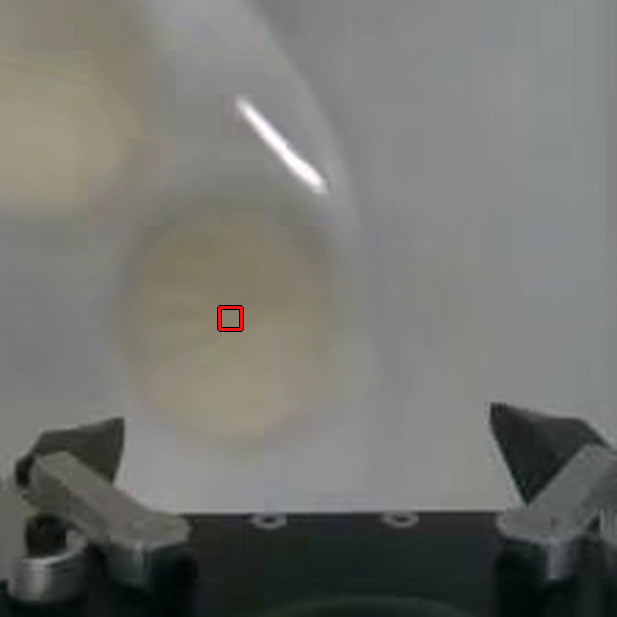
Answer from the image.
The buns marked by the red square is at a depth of 34.5 cm.
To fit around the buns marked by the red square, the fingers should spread 9.1 cm.
